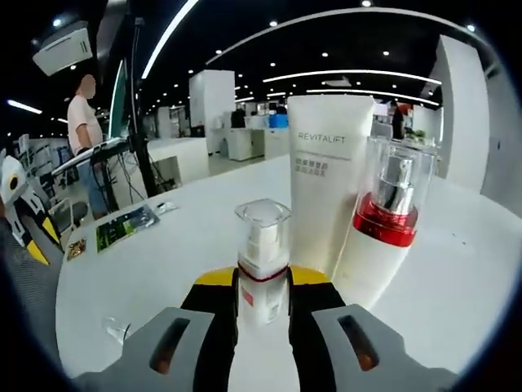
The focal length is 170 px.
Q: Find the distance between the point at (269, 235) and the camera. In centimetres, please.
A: Approximately 8.9 cm.
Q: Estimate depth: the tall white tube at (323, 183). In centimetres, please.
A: Approximately 10.0 cm.
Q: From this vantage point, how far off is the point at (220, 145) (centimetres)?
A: Approximately 432.6 cm.
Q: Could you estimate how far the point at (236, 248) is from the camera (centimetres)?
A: Approximately 23.7 cm.
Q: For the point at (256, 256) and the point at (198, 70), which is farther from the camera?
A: The point at (198, 70).
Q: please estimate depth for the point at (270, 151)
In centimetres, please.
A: Approximately 297.3 cm.
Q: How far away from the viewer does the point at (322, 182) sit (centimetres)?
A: Approximately 10.0 cm.
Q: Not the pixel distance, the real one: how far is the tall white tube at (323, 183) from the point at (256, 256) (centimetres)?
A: Approximately 5.8 cm.
